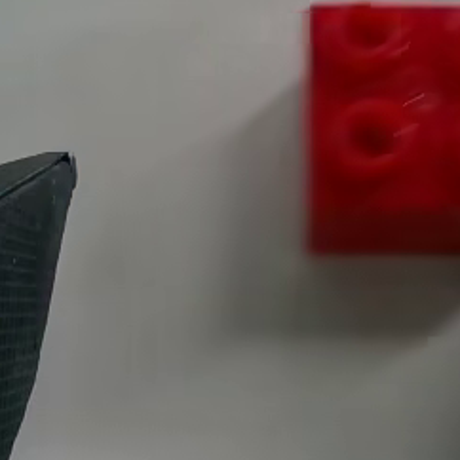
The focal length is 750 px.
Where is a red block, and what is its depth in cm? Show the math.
Position in the image: (424, 134)
Opposite edges: (431, 6), (431, 253)
Apparent span = 253 - 6 = 247 px
True span ≈ 3.7 cm
Distance = focal length * true span / apparent span = 750 * 3.7 / 247 = 11.2 cm
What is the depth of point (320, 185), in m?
0.102
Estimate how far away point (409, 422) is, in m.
0.104
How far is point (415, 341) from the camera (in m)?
0.110
